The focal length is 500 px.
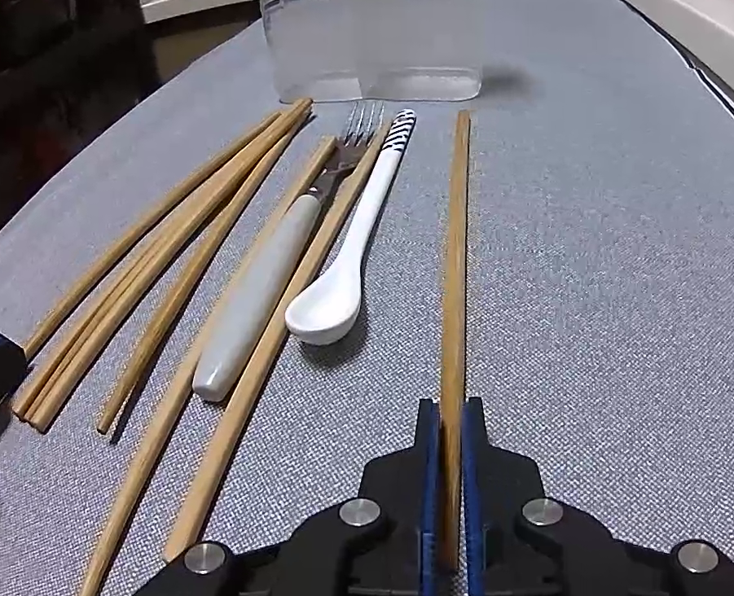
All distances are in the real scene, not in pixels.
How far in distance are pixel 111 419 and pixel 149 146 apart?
0.230 metres

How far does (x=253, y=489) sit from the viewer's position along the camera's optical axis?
124mm

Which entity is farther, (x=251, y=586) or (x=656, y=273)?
(x=656, y=273)

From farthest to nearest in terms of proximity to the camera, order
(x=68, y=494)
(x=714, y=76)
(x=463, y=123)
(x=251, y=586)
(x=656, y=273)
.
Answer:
1. (x=714, y=76)
2. (x=463, y=123)
3. (x=656, y=273)
4. (x=68, y=494)
5. (x=251, y=586)

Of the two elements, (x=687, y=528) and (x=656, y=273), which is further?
(x=656, y=273)

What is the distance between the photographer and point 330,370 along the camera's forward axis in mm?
150

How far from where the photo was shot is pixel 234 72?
1.366ft

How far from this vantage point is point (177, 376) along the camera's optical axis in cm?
15.2

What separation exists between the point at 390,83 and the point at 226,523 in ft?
0.901

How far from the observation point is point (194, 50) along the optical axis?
0.804 m

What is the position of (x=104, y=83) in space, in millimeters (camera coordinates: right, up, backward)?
(-532, 410, -821)

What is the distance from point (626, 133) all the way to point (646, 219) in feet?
0.279

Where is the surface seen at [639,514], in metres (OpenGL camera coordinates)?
(0.064, -0.054, -0.100)

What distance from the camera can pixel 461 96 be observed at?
0.294 meters

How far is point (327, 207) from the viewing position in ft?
0.705

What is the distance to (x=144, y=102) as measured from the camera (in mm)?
401

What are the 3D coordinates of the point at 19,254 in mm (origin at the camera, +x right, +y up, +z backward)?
(-203, 24, -237)

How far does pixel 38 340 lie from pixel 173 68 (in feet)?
2.734

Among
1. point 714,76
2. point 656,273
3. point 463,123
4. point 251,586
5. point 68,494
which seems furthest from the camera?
point 714,76

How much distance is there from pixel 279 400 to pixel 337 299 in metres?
0.036

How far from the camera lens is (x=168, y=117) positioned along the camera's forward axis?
352 millimetres

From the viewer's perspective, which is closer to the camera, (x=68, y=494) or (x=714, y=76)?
(x=68, y=494)

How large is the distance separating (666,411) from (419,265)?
0.099m
